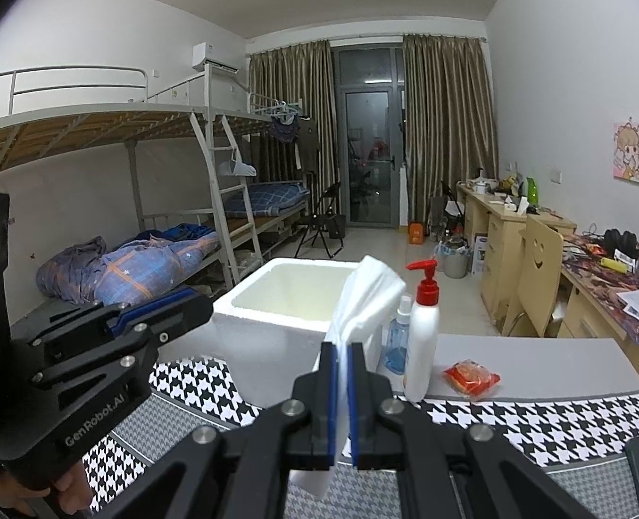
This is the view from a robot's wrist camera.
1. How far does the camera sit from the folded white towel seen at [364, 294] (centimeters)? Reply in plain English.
The distance between the lens and the folded white towel seen at [364, 294] is 14.2 cm.
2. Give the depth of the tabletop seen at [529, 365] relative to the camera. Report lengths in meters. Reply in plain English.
The range from the camera to the tabletop seen at [529, 365] is 0.369 m.
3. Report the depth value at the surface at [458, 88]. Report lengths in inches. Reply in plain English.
In this image, the depth of the surface at [458, 88] is roughly 113.1 in.
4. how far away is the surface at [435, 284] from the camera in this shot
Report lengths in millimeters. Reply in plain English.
The surface at [435, 284] sits 317 mm from the camera.
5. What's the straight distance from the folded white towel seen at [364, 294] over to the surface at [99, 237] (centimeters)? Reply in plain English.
The surface at [99, 237] lies at a distance from the folded white towel seen at [364, 294] of about 232.2 cm.
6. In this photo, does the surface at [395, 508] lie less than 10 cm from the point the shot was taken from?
No
